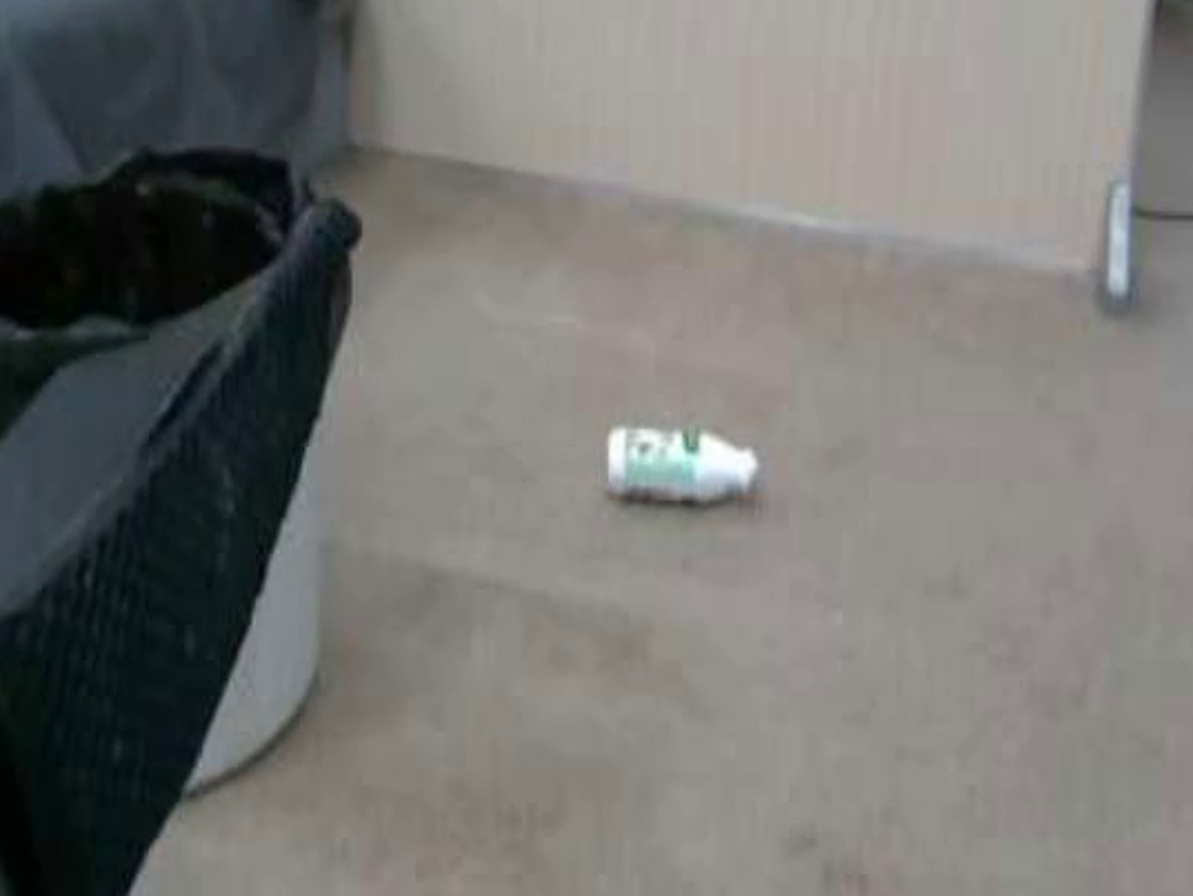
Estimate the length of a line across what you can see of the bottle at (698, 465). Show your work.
Real span ~ 13.8 cm
Opposite edges: (606, 462), (757, 468)
Span in the image = sqrt((757 - 606)**2 + (468 - 462)**2) = 151 px
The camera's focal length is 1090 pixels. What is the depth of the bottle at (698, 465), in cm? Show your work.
Distance from the camera = focal length * real span / span in the image = 1090 * 13.8 / 151 = 99.6 cm
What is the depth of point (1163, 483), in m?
1.109
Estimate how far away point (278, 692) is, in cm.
71.8
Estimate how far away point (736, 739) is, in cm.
77.0
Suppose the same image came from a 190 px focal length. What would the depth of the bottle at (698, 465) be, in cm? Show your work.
Distance from the camera = focal length * real span / span in the image = 190 * 13.8 / 151 = 17.4 cm
